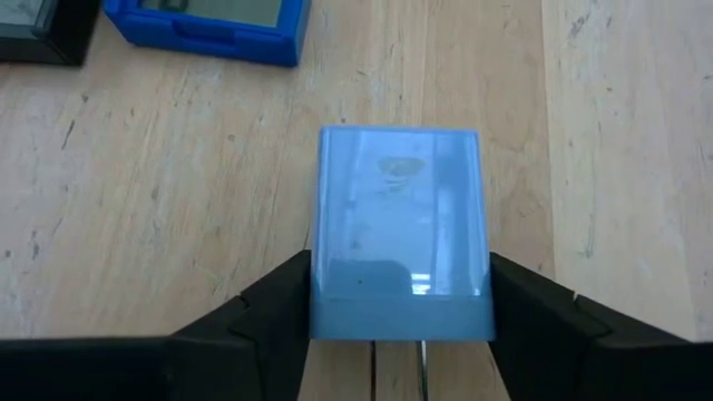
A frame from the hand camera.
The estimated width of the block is 1.6 inches.
